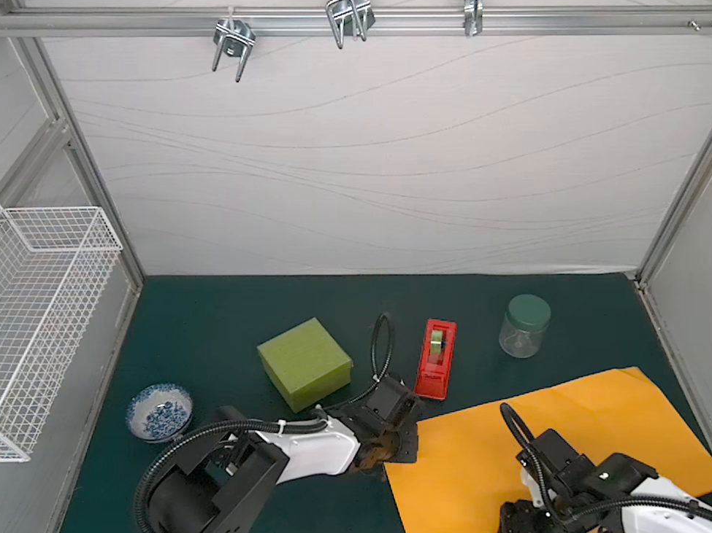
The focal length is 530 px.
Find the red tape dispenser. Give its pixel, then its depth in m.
(434, 379), 0.993 m
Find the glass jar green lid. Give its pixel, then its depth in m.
(524, 320), 1.035 m
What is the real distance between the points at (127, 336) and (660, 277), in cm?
121.5
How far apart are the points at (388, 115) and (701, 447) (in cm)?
82.5
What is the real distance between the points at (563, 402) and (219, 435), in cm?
72.3
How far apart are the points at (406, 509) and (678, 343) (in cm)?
72.9
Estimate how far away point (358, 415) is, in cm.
76.3
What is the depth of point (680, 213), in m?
1.12
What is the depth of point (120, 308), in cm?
122.1
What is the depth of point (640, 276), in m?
1.28
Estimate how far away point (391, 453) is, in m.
0.83
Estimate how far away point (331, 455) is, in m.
0.64
